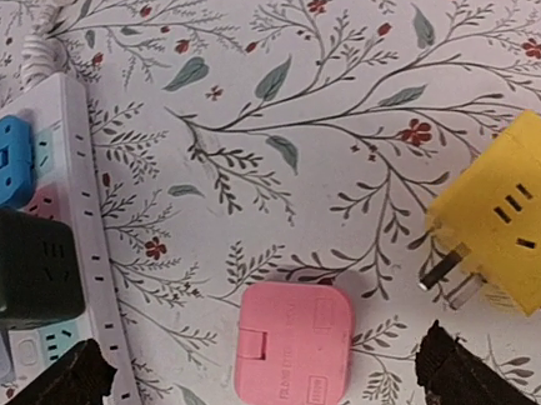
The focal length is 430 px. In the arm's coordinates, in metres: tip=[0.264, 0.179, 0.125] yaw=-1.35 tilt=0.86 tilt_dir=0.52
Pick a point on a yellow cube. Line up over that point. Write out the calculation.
Yellow cube: at (525, 214)
Spot straight below the gripper: (333, 331)
Offset right in the image ≈ 0.082 m
Offset up in the image ≈ 0.038 m
Image right, in the arm's axes = (cos(yaw), sin(yaw)) = (cos(-1.35), sin(-1.35)) = (0.219, -0.976)
Image up, in the arm's axes = (-sin(yaw), cos(yaw)) = (0.976, 0.219)
Move = offset right · image right + offset up · image up = 0.082 · (0.219, -0.976) + 0.038 · (0.976, 0.219) = (0.055, -0.072) m
Goal = tip + move = (0.264, 0.179) + (0.055, -0.072) = (0.319, 0.107) m
Distance to move = √(0.055² + (-0.072)²) = 0.091 m
Lined up before the move (within 0.02 m)? 0.091 ≥ 0.02, so no
